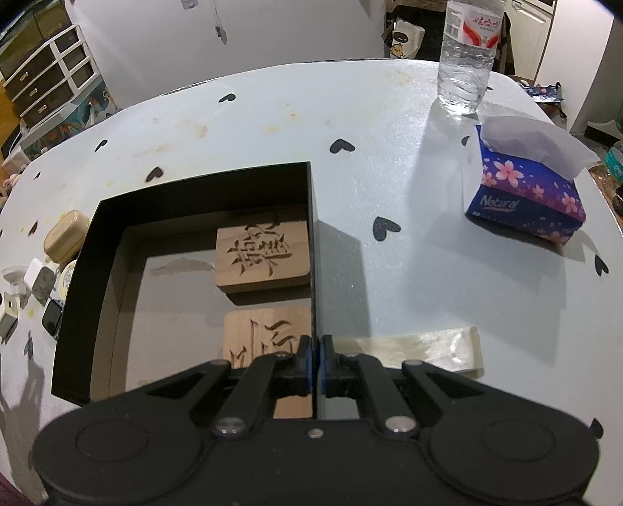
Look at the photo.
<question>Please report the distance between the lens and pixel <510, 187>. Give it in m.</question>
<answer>0.190m</answer>
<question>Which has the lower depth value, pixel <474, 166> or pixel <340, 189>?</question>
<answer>Pixel <474, 166></answer>
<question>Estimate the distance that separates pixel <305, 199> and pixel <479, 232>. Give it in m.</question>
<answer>0.159m</answer>
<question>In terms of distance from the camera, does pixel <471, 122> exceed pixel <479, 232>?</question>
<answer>Yes</answer>
